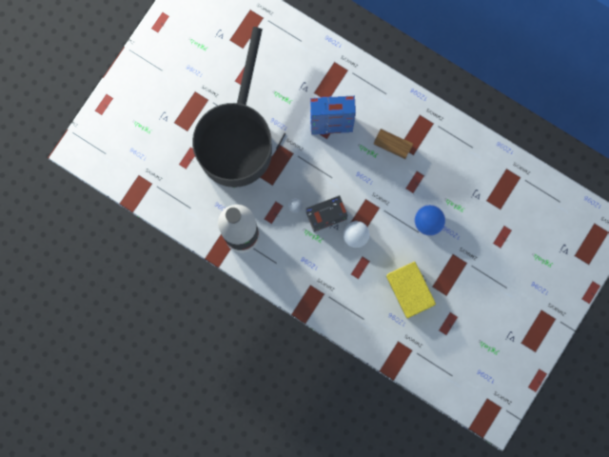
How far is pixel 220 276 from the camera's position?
310.6 cm

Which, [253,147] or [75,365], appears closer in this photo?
[253,147]

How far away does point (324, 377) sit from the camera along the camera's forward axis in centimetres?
306.6

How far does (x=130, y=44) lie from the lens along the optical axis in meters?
2.475

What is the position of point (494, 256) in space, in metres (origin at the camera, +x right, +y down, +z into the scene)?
(0.414, 0.061, 2.406)

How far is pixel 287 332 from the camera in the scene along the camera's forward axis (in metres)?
3.083

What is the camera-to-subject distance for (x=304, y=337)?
3.081 meters

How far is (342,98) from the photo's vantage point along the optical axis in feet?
7.464

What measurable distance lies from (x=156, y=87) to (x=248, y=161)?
268 mm

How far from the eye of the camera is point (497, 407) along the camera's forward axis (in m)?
2.361

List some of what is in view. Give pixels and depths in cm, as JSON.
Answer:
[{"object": "pot", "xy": [235, 134], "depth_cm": 244.1}]

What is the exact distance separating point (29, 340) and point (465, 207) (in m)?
1.353

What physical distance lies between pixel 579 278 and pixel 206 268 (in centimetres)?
112.6

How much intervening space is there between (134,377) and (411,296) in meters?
1.035

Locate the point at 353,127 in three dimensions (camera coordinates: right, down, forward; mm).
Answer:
(106, -220, 2394)

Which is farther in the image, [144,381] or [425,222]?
[144,381]

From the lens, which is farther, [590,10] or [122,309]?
[122,309]

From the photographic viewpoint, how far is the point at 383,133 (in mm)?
2419
